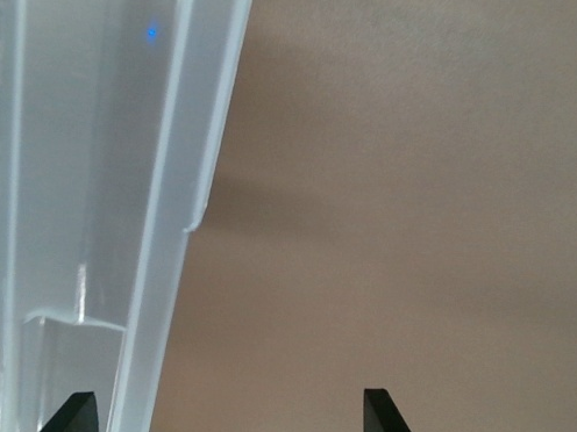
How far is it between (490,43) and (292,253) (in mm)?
188

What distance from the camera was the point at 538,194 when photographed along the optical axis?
0.32m

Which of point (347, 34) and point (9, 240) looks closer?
point (347, 34)

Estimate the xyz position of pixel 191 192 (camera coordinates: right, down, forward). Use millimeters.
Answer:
(-68, -17, 313)

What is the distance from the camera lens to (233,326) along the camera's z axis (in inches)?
14.32

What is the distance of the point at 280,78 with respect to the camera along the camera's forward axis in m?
0.29

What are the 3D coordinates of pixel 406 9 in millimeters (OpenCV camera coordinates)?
(71, -125, 281)

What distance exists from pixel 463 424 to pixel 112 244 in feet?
1.10

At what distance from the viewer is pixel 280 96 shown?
0.30 m

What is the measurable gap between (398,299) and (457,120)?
0.455 feet

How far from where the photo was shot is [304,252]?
33.9 cm

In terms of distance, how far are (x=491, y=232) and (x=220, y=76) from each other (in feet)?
0.72

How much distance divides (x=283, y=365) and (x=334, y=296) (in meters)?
0.08

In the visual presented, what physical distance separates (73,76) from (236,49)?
0.11 metres

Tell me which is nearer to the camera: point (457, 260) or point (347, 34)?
point (347, 34)

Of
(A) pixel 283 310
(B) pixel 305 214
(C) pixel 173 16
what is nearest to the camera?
(C) pixel 173 16

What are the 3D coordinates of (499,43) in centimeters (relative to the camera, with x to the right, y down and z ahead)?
(12.9, -10.6, 28.7)

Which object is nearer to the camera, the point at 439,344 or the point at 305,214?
the point at 305,214

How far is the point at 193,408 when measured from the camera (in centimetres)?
39.6

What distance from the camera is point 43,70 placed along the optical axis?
290 millimetres

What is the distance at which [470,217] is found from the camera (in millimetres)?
327

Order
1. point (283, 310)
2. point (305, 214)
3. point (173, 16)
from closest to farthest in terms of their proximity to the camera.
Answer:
1. point (173, 16)
2. point (305, 214)
3. point (283, 310)

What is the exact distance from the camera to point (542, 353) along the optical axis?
367 mm
